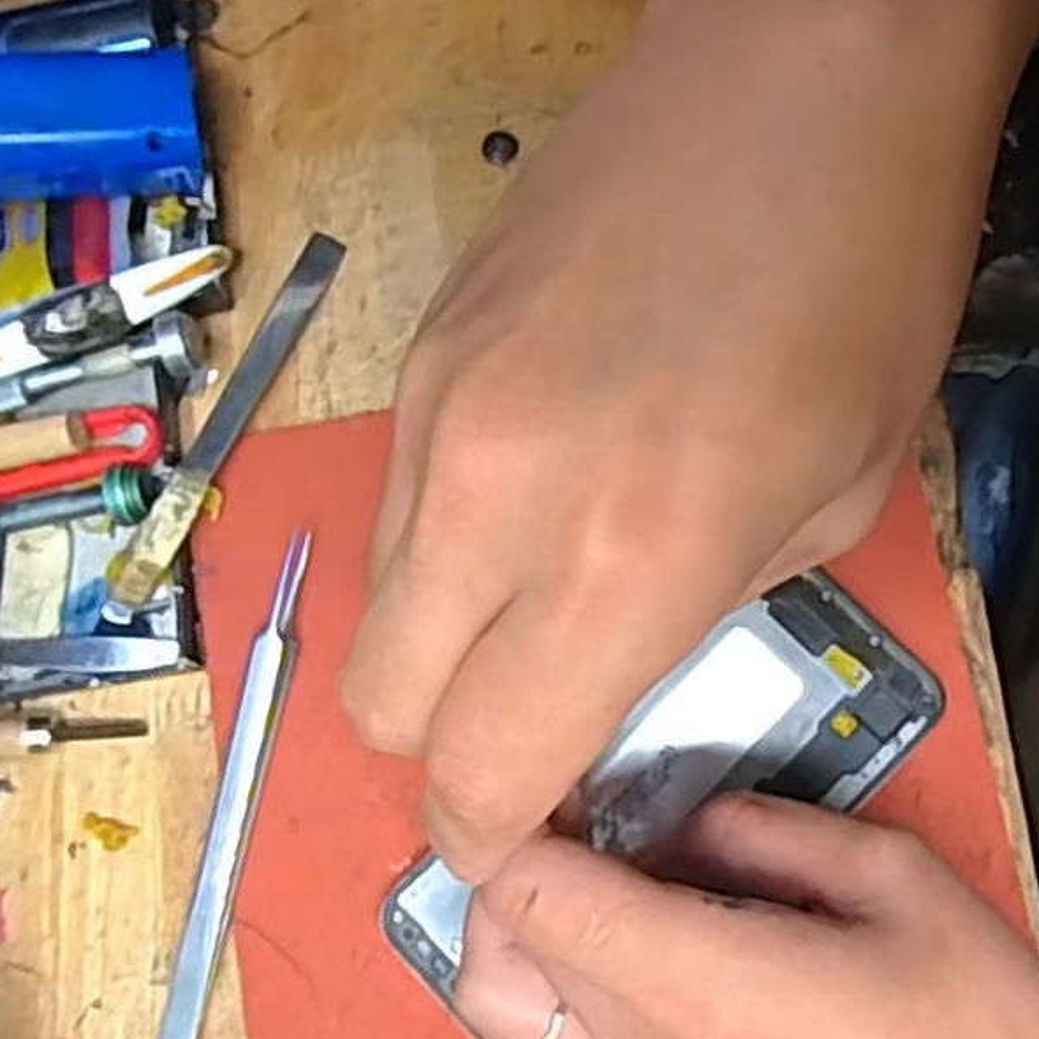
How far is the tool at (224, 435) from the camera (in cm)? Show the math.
Edge pixels: (341, 242), (117, 612)
Physical size across the line of sight: about 12.3 cm
Apparent size = sqrt((341 - 117)^2 + (612 - 242)^2) = 433 px
Focal length: about 1150 px
Depth = focal length * physical size / apparent size = 1150 * 12.3 / 433 = 32.7 cm
